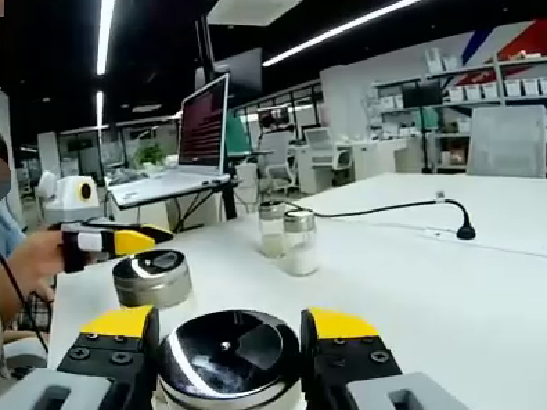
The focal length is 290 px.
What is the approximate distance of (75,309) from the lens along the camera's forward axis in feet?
1.10

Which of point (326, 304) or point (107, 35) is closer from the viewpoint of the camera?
point (326, 304)

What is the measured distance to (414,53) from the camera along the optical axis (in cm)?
429.3

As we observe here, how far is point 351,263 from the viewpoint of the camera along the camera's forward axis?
0.44 m

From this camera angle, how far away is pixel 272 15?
309.3 centimetres

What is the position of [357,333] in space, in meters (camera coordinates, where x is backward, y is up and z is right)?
(-0.088, -0.043, 0.029)

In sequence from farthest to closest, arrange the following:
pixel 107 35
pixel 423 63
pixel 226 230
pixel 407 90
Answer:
pixel 423 63, pixel 407 90, pixel 107 35, pixel 226 230

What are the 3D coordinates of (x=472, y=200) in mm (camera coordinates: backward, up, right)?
(-625, -1, 517)

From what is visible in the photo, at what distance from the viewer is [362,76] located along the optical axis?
5.05m

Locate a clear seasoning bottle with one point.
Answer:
[231, 402]

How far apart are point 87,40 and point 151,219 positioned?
296.2 centimetres

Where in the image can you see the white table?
(513, 305)

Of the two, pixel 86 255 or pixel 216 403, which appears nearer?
pixel 216 403

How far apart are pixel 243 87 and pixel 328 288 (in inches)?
70.65

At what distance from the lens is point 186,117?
2.890ft

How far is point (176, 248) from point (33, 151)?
5.37 m

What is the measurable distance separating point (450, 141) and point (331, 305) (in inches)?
202.63

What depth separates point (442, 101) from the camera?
3162mm

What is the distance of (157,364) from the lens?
0.287 feet

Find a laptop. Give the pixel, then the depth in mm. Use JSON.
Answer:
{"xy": [207, 125], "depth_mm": 736}
